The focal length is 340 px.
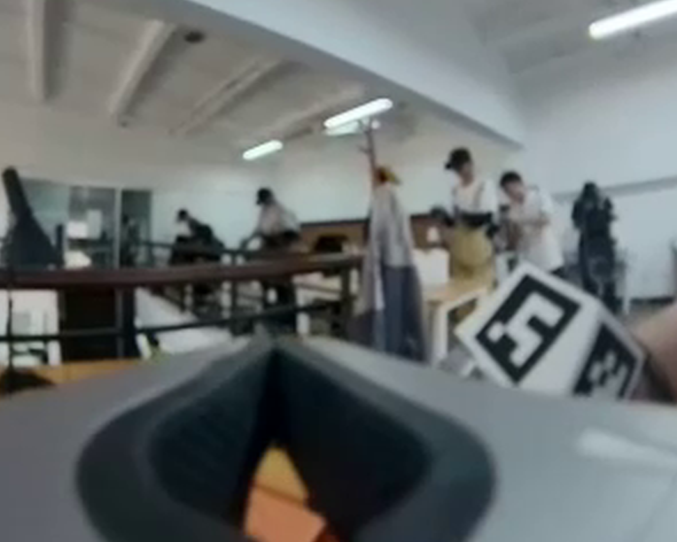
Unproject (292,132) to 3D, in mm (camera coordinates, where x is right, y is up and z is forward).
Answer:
(-771, 2442, 5737)

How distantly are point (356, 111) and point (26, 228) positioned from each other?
5090 millimetres

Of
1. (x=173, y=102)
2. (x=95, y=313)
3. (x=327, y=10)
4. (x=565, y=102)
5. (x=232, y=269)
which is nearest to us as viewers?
(x=232, y=269)

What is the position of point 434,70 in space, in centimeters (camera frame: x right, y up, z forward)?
(87.4, 161.0, 255.8)

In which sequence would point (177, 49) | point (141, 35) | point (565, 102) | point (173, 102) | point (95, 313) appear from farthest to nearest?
point (173, 102), point (95, 313), point (565, 102), point (177, 49), point (141, 35)

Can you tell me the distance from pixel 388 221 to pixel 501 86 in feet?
11.43

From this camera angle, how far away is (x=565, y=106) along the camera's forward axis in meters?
4.04

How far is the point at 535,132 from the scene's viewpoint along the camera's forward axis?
171.41 inches

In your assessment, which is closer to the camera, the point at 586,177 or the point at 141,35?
the point at 141,35

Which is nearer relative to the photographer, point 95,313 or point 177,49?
point 177,49

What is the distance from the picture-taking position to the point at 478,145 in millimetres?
4912

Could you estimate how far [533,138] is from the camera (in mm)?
4394

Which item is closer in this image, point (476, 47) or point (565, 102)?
point (476, 47)

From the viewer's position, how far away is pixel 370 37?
6.412ft

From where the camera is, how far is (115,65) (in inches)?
148.00

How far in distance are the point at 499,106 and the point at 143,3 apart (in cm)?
389.1

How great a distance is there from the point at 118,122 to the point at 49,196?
1990mm

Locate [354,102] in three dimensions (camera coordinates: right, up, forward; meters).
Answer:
(0.327, 2.590, 4.976)

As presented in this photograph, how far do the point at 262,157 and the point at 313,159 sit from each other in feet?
5.57

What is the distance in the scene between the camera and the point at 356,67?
1.90 metres

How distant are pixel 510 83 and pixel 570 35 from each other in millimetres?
1013

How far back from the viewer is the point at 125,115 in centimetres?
526.1

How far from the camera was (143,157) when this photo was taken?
5.83 metres
